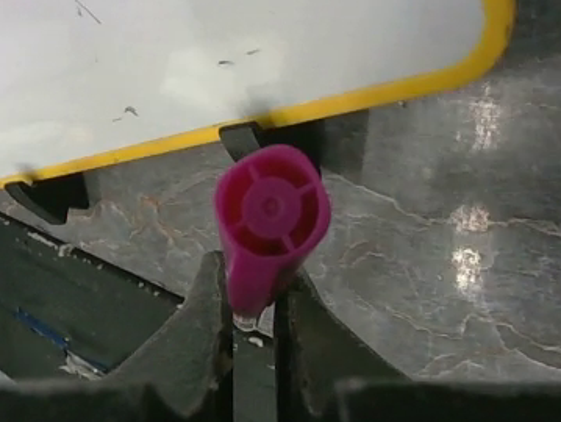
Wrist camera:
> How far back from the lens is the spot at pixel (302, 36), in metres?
0.149
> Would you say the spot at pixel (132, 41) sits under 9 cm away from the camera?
no
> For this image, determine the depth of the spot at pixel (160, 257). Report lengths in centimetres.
27.8
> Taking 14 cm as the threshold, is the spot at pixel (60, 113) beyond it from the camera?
yes
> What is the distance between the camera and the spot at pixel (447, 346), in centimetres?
19.3
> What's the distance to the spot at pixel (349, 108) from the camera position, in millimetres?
161
